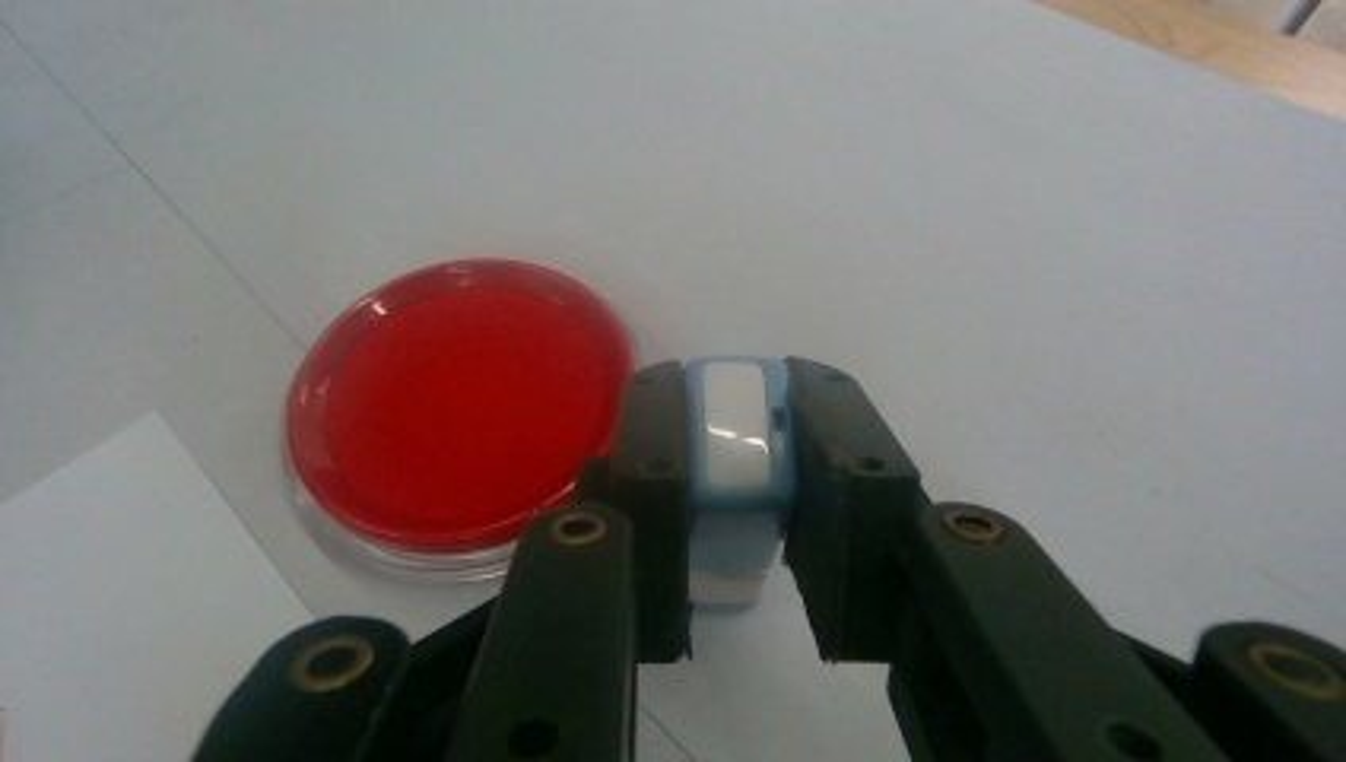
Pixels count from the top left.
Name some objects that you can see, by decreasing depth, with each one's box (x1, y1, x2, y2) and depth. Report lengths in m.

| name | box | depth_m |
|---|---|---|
| red round lid | [286, 260, 632, 552] | 0.151 |
| white paper sheet | [0, 413, 311, 762] | 0.138 |

